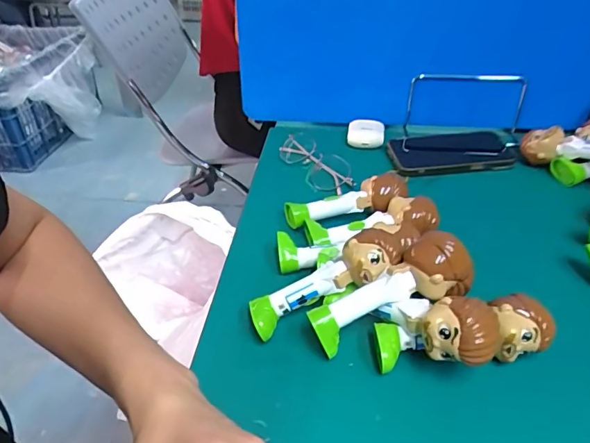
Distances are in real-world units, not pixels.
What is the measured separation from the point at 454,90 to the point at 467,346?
0.435 m

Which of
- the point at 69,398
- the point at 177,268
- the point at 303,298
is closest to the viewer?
the point at 303,298

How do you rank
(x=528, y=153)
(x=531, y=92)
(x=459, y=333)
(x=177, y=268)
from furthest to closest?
(x=177, y=268) > (x=531, y=92) > (x=528, y=153) > (x=459, y=333)

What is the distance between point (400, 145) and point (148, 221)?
51.5cm

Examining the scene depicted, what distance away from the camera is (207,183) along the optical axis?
3.803 ft

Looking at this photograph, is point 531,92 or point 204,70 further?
point 204,70

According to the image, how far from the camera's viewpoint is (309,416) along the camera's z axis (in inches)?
12.09

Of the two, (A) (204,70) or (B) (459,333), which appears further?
(A) (204,70)

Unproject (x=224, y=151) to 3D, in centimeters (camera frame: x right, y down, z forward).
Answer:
(-20.1, -20.1, 130.0)

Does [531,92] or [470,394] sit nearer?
[470,394]

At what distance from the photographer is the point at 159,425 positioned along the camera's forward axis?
0.234 m

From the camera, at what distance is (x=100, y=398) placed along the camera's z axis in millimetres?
1138

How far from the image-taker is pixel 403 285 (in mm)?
328

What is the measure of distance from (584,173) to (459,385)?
1.078ft

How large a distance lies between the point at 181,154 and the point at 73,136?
1.582 metres

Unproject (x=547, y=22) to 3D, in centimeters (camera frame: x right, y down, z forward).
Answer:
(27.1, -21.3, 48.8)

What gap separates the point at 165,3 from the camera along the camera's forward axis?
1465 mm

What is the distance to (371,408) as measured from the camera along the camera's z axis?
30.9cm

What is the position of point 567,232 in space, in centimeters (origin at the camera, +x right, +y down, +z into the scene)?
(27.4, 1.2, 45.8)

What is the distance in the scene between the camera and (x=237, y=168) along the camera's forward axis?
1229 mm

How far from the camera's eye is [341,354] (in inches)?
13.29

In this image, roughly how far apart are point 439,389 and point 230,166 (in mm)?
995

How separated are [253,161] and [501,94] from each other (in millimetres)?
708
